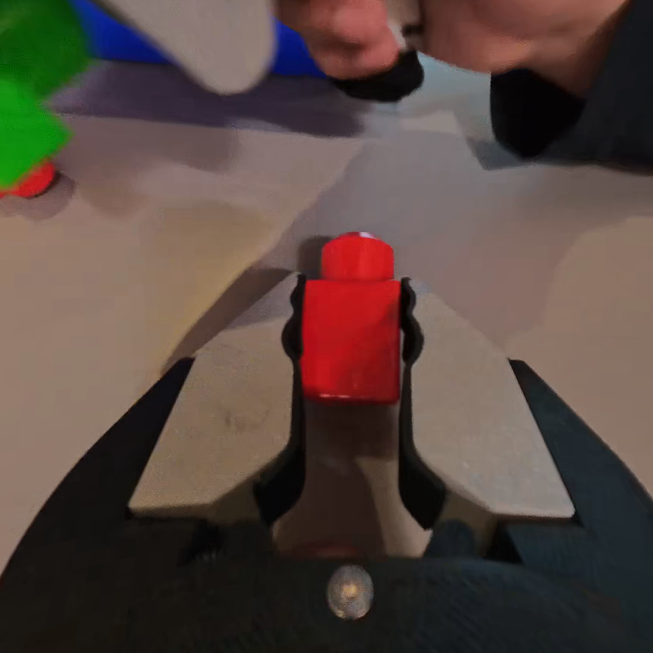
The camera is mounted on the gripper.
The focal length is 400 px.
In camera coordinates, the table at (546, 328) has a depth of 0.169 metres.
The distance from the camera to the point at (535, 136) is 0.183 metres.
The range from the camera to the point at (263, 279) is 0.182 metres.
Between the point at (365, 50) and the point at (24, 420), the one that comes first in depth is the point at (365, 50).
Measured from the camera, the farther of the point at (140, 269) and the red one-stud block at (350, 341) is the point at (140, 269).
